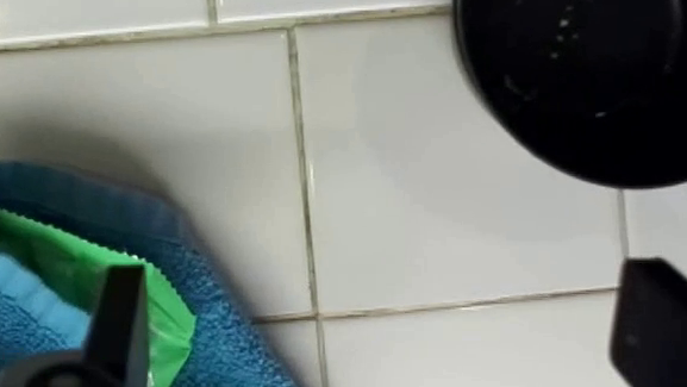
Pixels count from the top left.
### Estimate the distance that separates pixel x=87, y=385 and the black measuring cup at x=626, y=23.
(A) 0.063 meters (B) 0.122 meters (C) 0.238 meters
(C)

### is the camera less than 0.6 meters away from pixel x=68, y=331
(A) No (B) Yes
(B)

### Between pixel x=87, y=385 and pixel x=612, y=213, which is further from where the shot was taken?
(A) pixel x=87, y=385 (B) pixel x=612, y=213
(B)

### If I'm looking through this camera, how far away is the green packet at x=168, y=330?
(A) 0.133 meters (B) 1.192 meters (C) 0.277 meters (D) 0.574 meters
(C)

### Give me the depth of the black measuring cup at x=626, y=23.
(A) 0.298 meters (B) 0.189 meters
(A)

